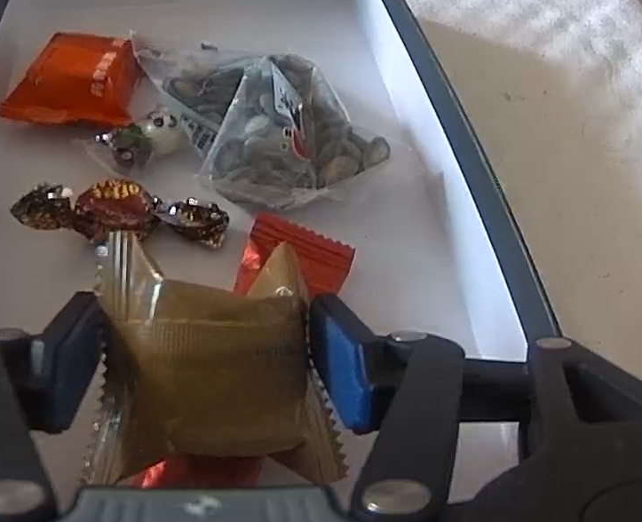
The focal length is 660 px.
**In this photo, does point (604, 161) lie less than 600 mm from the point the shot was taken from?**
Yes.

**What's the distance to point (124, 332) from the camera position?**
111 mm.

**Could you work out the distance between point (349, 74) and point (604, 161)?**
117 mm.

**Depth to point (349, 74), please.**
276 mm.

**What's the camera depth reading for point (41, 279)?**
195 mm.

**Point (554, 405) — depth?**
78 mm.

**How far away from the viewer does point (334, 271) sit?**
200 mm.

**Could you check if point (318, 428) is closer to the camera than 81 mm?**
No.

